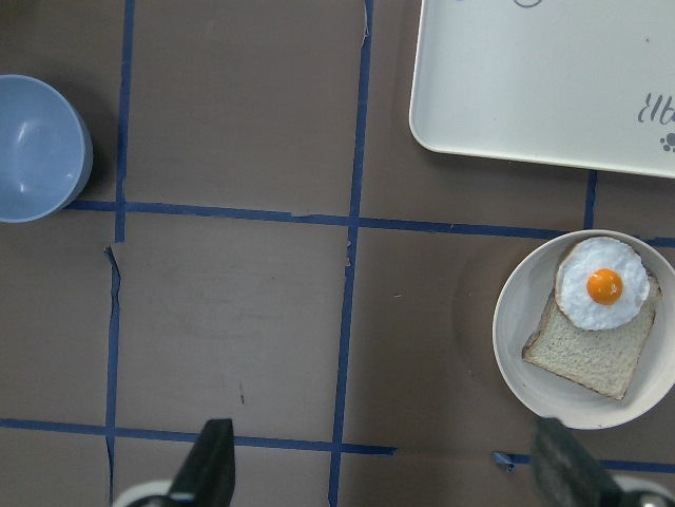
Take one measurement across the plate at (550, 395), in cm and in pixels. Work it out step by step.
Actual span ≈ 19.8 cm
Edges: (583, 230), (583, 428)
Span in the image = 428 - 230 = 198 px
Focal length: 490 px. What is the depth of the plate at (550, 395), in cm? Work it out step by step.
Distance from the camera = focal length * actual span / span in the image = 490 * 19.8 / 198 = 49.0 cm
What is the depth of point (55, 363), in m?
0.516
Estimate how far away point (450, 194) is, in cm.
50.1
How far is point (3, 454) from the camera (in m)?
0.522
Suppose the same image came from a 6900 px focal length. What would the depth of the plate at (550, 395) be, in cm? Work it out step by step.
Distance from the camera = focal length * actual span / span in the image = 6900 * 19.8 / 198 = 690.0 cm
